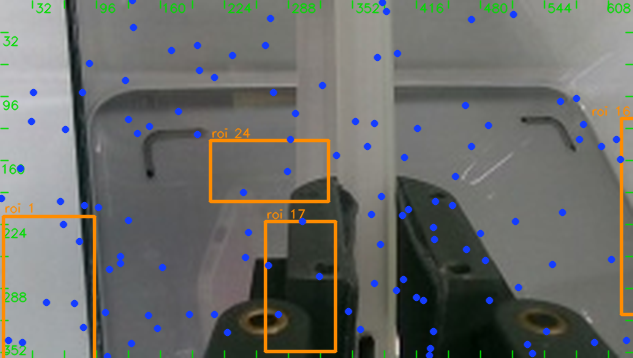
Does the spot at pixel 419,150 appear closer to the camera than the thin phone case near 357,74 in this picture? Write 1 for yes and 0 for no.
0
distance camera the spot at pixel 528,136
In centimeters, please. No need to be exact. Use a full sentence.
Looking through the camera, the spot at pixel 528,136 is about 27 cm away.
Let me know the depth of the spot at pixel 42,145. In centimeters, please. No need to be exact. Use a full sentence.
In camera coordinates, the spot at pixel 42,145 has a depth of 20 cm.
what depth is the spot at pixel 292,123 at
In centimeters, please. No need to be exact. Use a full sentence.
The camera sees the spot at pixel 292,123 at a depth of 23 cm.
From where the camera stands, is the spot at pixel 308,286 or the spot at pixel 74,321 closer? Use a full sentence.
In the depth comparison of the spot at pixel 308,286 and the spot at pixel 74,321, the closer one is the spot at pixel 308,286.
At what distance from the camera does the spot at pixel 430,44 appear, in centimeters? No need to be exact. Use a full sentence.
The camera is separated from the spot at pixel 430,44 by 25 cm.
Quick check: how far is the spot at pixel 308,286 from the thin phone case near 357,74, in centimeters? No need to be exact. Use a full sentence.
The real-world distance between the spot at pixel 308,286 and the thin phone case near 357,74 is approximately 4 cm.
